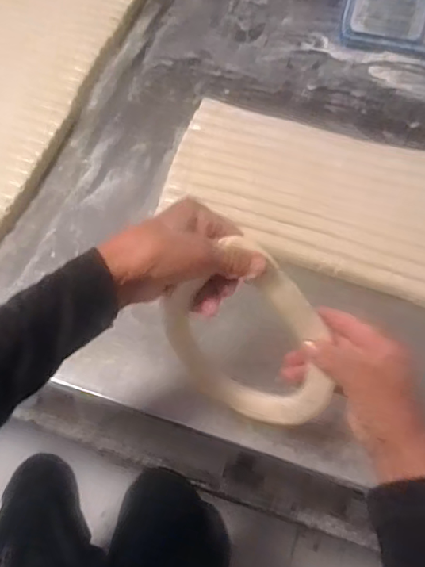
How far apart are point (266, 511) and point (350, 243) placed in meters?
0.467

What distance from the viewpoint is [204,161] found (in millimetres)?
752

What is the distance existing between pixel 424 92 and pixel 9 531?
0.896m

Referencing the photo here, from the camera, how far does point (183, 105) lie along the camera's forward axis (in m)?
0.844

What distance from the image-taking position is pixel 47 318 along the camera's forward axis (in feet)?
1.216

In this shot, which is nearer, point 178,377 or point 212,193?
point 178,377

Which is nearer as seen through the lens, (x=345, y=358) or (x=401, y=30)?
(x=345, y=358)

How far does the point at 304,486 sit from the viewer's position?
881mm

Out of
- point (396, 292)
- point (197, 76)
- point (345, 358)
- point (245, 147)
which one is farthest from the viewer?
point (197, 76)

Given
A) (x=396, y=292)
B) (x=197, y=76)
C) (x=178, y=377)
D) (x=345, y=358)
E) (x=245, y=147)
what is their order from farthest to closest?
(x=197, y=76)
(x=245, y=147)
(x=396, y=292)
(x=178, y=377)
(x=345, y=358)

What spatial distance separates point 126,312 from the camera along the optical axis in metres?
0.640

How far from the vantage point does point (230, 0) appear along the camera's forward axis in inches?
39.63

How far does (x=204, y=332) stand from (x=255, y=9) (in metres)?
0.644

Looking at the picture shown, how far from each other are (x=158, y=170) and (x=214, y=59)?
0.833ft

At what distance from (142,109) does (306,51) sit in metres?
0.293

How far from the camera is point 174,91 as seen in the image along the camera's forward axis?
33.93 inches

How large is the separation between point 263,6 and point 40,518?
92.5 cm

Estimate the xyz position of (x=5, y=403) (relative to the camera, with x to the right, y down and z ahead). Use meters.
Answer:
(-0.152, 0.088, 0.371)

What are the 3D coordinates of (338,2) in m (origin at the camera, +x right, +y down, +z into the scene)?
(0.212, -0.480, 0.998)

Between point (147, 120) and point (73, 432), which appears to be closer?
point (147, 120)

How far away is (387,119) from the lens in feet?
2.801

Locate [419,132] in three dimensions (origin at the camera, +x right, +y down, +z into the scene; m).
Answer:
(0.301, -0.219, 0.843)

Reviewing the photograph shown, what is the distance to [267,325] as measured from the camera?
646mm
